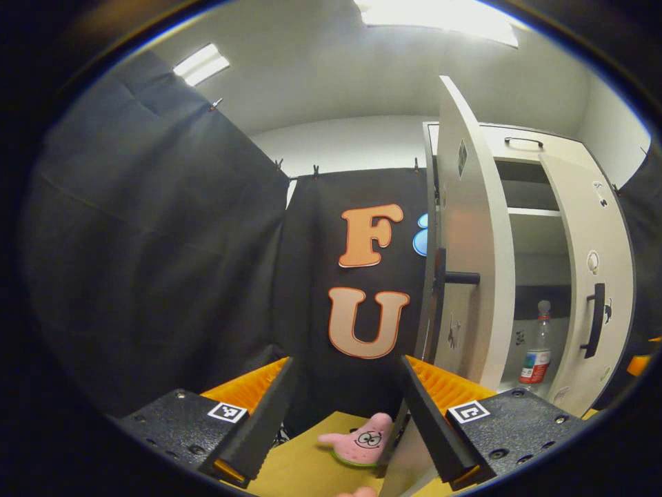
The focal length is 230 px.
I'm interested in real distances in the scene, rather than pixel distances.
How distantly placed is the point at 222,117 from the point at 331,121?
170.7 cm

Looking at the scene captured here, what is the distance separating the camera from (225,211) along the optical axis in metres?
0.816

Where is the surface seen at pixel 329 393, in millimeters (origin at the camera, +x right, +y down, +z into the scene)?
(-23, 853, 920)

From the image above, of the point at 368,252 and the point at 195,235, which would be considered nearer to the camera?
the point at 195,235

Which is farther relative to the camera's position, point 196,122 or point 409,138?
point 409,138

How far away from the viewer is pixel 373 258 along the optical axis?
0.988m

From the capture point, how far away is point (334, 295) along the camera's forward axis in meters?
1.014

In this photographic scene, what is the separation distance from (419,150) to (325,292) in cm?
151.0

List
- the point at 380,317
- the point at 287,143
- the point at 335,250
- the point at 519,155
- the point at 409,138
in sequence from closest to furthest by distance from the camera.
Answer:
the point at 519,155 → the point at 380,317 → the point at 335,250 → the point at 409,138 → the point at 287,143

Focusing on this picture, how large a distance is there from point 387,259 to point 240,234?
0.664m

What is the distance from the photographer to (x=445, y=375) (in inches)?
3.79

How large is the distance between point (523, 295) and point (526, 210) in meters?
0.343

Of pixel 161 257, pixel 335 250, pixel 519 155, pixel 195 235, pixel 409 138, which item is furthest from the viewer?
pixel 409 138

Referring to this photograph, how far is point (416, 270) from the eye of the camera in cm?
89.6

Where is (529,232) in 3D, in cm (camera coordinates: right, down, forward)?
(49.5, -5.0, 38.3)

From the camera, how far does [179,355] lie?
0.512 meters

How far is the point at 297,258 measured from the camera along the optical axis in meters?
1.117

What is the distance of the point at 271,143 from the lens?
2.318 metres

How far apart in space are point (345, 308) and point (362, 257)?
11.06 inches

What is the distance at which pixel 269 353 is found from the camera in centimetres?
93.8

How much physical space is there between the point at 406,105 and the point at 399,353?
92.18 inches

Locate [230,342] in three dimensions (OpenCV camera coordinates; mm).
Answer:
(-417, 429, 757)

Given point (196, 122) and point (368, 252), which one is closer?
point (196, 122)
